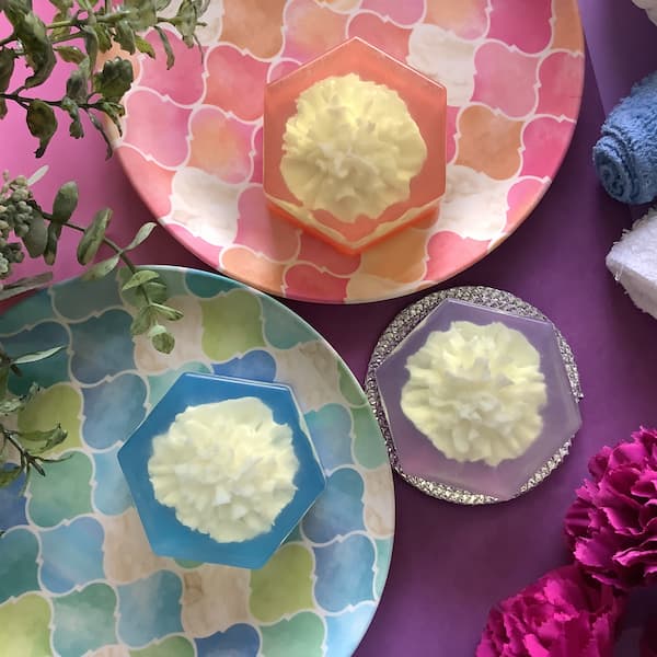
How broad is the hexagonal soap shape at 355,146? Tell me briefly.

Close to 0.08 metres.

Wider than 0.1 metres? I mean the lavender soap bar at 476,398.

no

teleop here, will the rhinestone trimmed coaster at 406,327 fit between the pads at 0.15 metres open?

yes

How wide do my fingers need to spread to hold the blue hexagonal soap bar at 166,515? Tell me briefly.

Best guess: 0.08 metres.

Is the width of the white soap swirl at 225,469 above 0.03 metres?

yes

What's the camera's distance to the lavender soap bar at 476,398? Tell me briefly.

0.51 metres from the camera.

